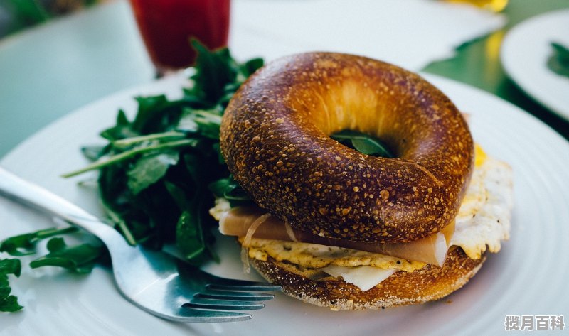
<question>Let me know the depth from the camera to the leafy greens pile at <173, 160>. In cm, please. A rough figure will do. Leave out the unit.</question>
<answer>33</answer>
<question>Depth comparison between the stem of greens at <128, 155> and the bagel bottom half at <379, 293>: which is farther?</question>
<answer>stem of greens</answer>
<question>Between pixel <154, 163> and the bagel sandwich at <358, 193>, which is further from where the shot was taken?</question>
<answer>pixel <154, 163></answer>
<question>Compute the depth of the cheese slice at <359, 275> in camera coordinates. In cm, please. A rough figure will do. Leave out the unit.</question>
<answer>27</answer>
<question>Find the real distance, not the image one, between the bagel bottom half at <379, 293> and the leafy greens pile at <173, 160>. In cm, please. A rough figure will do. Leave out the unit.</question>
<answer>12</answer>
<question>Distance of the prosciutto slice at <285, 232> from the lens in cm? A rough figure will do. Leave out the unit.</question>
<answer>28</answer>
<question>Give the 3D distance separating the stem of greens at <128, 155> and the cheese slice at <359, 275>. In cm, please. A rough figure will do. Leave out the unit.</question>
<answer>13</answer>
